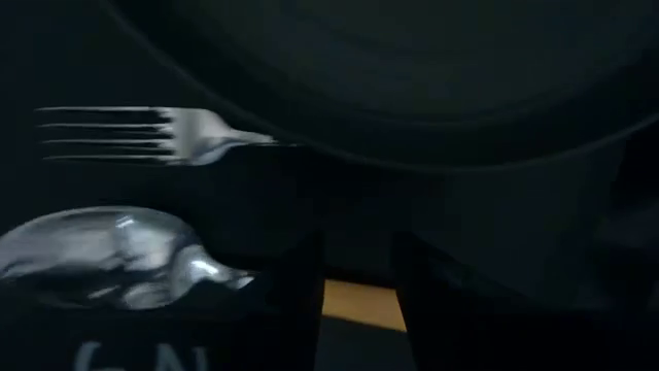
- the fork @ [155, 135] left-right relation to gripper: Left
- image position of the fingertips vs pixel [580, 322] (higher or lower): Higher
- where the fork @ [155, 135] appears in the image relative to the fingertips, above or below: Above
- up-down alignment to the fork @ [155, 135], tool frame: Up: 31 mm
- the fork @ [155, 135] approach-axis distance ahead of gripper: 29 mm
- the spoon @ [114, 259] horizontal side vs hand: Left
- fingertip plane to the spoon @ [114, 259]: 17 mm
